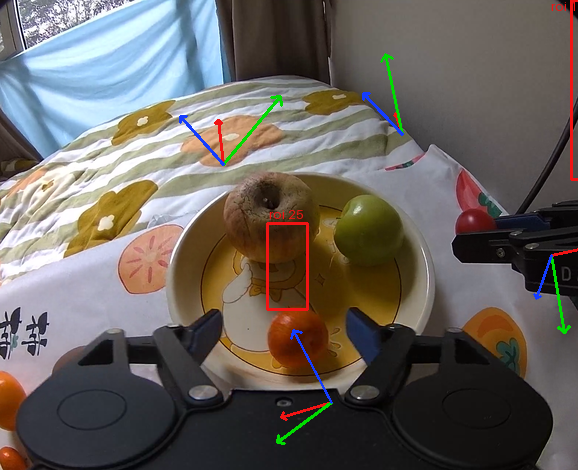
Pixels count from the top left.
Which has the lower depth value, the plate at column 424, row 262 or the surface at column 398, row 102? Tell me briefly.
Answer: The plate at column 424, row 262.
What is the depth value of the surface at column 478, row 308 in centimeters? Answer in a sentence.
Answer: The depth is 19.2 cm.
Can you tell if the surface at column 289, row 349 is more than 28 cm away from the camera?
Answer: no
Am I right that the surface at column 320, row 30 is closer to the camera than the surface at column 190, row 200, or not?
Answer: no
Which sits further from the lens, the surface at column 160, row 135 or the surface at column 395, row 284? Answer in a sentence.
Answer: The surface at column 160, row 135 is the more distant one.
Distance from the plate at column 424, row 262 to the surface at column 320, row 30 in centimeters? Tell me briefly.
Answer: 134.2 cm or so.
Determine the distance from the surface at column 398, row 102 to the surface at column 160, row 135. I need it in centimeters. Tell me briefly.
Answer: About 86.5 cm apart.
